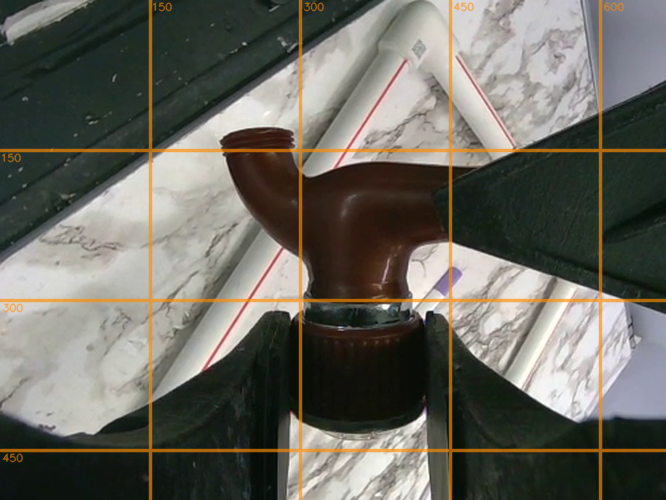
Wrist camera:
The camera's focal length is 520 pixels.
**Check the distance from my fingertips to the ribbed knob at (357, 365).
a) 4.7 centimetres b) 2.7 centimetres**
b

